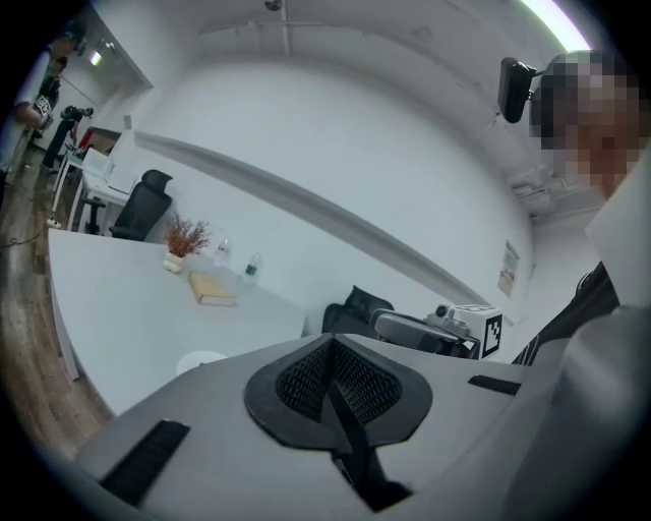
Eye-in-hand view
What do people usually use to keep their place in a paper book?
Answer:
A bookmark
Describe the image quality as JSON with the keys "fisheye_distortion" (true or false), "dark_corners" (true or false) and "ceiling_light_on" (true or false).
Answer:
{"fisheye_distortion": true, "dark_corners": true, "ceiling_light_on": true}
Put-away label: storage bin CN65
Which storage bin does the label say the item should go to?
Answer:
The item should go to storage bin CN65.
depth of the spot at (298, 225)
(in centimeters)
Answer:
107.0 cm
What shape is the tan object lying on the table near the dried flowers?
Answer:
It is a flat rectangular block shape.
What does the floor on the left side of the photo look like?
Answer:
It looks like brown wooden planks.
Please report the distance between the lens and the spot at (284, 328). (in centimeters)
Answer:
66.6 cm
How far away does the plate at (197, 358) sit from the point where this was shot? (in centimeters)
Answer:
26.4 cm
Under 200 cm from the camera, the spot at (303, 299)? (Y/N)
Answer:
Y
